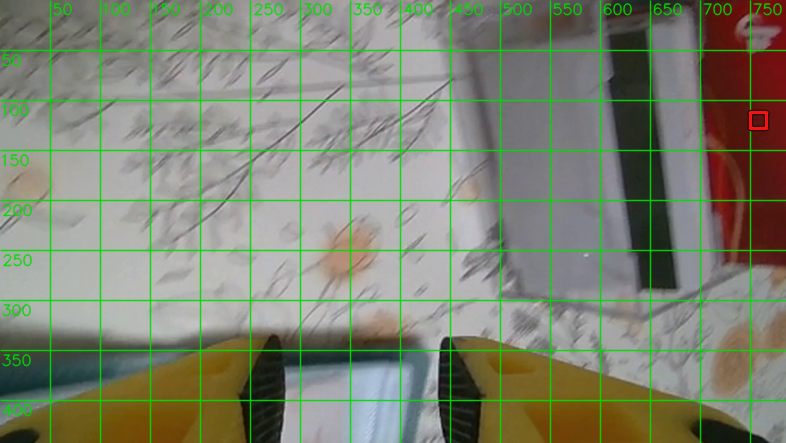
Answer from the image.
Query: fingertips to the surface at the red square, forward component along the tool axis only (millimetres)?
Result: 88 millimeters
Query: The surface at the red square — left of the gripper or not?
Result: No
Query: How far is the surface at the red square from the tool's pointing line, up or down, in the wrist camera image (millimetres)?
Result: Up: 4 millimeters
